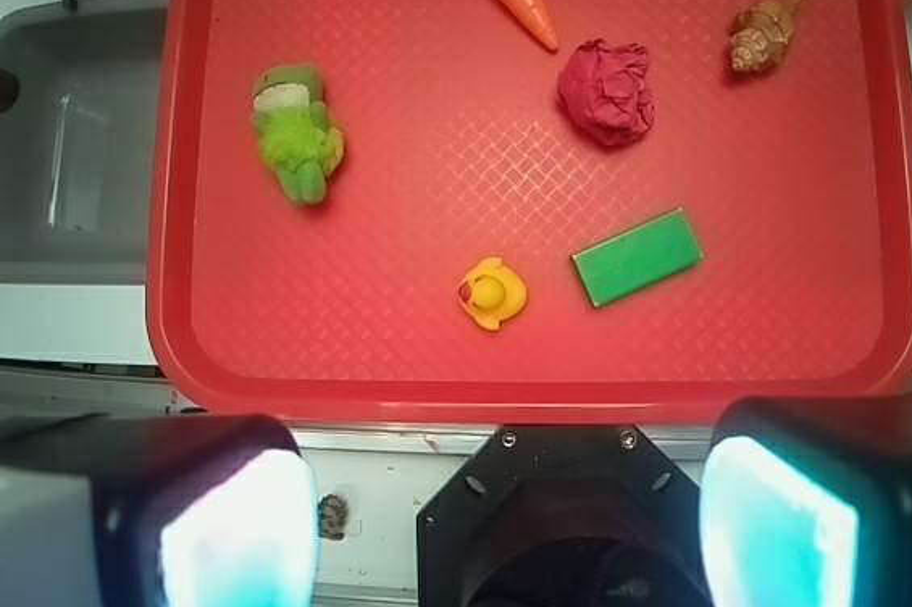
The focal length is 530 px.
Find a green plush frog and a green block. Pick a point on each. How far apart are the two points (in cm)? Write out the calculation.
Green plush frog: pixel (296, 129), depth ≈ 27.6 cm
Green block: pixel (636, 257), depth ≈ 28.1 cm
Gap across the image ≈ 19.1 cm
Depth gap = 28.1 − 27.6 = 0.5 cm
Distance = √(gap across the image² + depth gap²) = √(19.1² + 0.5²) = 19.1 cm
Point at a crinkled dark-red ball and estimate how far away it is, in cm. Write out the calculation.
Location: (606, 89)
Opposite edges: (605, 41), (605, 146)
Size in the image = 146 − 41 = 105 px
True size ≈ 5.3 cm
Distance = focal length × true size ÷ size in the image = 530 × 5.3 ÷ 105 = 26.8 cm
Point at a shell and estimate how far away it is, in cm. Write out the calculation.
Location: (767, 29)
Opposite edges: (740, 14), (794, 31)
Size in the image = √((794 − 740)² + (31 − 14)²) = 57 px
True size ≈ 3.0 cm
Distance = focal length × true size ÷ size in the image = 530 × 3.0 ÷ 57 = 27.9 cm
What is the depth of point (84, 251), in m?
0.322
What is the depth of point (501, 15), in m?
0.305
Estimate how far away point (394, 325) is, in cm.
29.1
